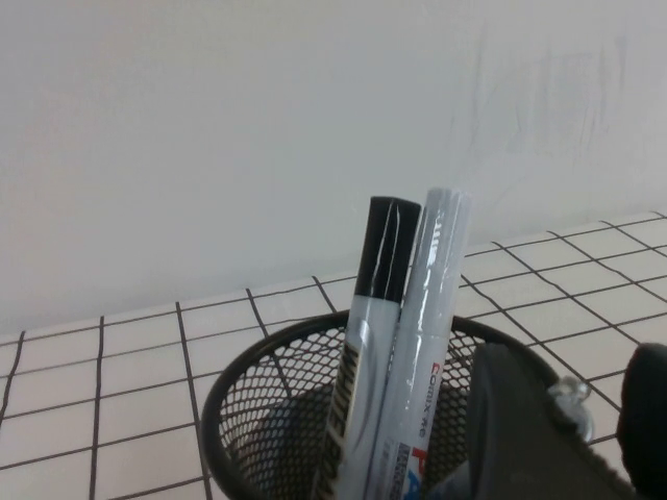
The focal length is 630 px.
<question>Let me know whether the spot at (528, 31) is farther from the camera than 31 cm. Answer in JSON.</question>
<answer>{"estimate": true}</answer>
